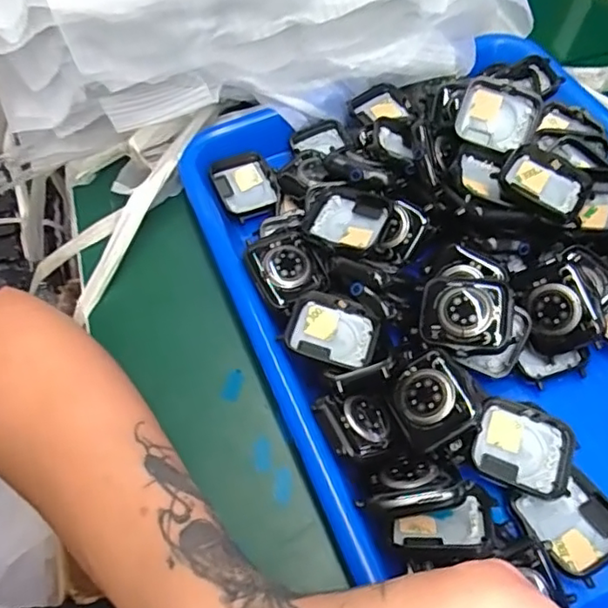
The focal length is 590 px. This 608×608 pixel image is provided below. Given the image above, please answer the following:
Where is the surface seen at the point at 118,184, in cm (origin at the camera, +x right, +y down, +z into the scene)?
(-11.8, -7.6, 37.6)

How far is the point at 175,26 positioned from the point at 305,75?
8.7cm

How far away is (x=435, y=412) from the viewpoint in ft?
0.867

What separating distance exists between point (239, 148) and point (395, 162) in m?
0.106

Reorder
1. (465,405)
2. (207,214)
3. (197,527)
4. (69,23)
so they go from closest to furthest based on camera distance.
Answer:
(197,527) < (465,405) < (69,23) < (207,214)

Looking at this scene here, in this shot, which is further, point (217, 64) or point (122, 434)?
point (217, 64)

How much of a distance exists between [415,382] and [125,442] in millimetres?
130

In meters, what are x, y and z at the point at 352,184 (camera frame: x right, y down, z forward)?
(0.026, -0.065, 0.322)

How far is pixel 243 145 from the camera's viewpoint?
1.236 ft

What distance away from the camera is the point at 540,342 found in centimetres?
29.0

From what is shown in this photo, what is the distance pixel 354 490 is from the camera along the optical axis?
0.252 metres

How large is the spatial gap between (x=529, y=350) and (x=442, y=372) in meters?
0.054

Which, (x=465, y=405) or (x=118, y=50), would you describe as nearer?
(x=465, y=405)

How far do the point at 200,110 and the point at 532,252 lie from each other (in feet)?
0.712

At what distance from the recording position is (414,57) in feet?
1.183

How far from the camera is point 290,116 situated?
0.376m

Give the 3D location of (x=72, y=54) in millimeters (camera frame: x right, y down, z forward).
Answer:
(-128, -138, 328)

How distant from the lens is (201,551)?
0.614 ft

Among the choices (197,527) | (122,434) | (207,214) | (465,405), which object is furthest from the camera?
(207,214)

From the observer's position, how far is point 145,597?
0.606ft

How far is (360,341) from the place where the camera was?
0.947 ft

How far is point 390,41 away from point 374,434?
245 mm

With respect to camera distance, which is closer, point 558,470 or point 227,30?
point 558,470
